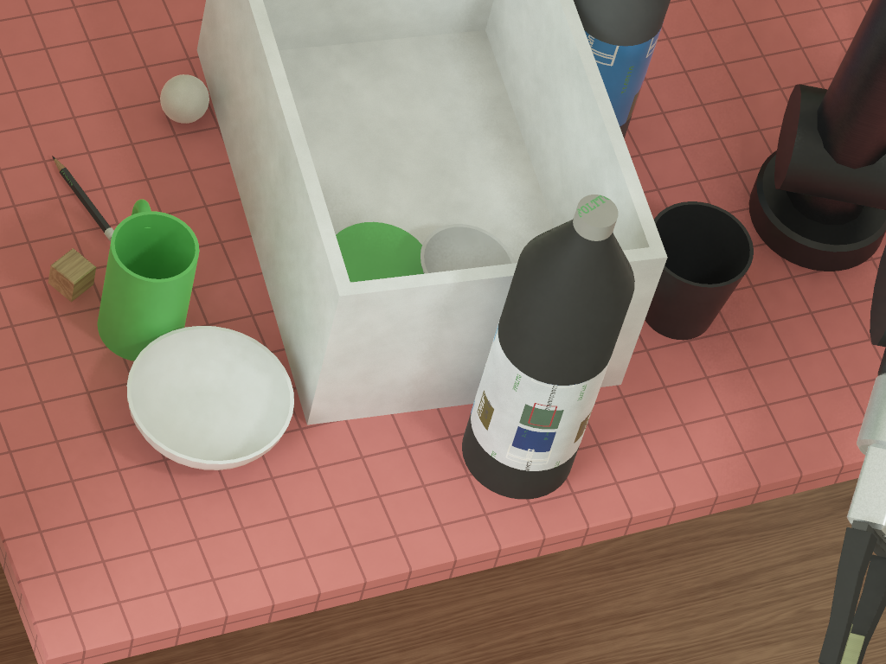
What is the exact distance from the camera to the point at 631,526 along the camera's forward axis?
2.954 m

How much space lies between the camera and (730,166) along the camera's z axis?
3.165 metres

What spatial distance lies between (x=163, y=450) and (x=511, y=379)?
269 mm

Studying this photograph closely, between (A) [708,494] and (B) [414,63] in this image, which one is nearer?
(A) [708,494]

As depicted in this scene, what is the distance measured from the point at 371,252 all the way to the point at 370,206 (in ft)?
0.166

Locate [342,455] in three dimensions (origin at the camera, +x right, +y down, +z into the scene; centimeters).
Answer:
(-7.8, 9.5, 292.6)

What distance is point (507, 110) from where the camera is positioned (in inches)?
124.21

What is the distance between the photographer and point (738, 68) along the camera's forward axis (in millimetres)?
3230

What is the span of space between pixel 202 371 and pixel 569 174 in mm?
343

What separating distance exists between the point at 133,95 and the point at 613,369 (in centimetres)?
46.1

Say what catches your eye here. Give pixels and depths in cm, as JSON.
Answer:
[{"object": "bottle", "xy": [549, 354], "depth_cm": 277.9}, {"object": "cube", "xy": [72, 275], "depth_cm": 295.1}]

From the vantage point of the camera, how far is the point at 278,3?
3.100 metres

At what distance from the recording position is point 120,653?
2.811 meters

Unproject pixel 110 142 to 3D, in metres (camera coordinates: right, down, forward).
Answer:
(-0.270, -0.154, 3.067)

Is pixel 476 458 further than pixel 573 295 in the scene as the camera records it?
Yes

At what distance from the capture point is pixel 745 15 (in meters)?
3.268

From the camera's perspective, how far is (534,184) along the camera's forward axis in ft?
10.214

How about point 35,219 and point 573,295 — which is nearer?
point 573,295
